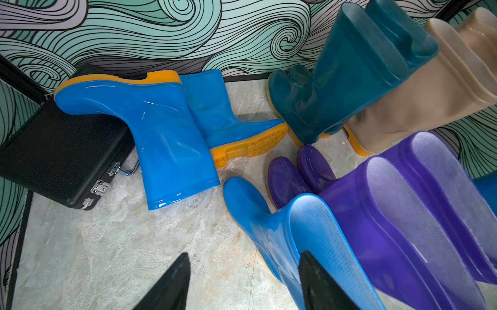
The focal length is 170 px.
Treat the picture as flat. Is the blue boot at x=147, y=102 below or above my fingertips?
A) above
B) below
A)

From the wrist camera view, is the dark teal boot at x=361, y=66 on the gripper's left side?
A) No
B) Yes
A)

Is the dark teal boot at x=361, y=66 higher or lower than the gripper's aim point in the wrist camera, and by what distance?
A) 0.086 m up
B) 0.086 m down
A)

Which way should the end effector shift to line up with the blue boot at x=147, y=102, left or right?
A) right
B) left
B)

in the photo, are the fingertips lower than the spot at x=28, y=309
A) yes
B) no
B)

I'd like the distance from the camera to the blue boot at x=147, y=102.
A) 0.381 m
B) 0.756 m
A)

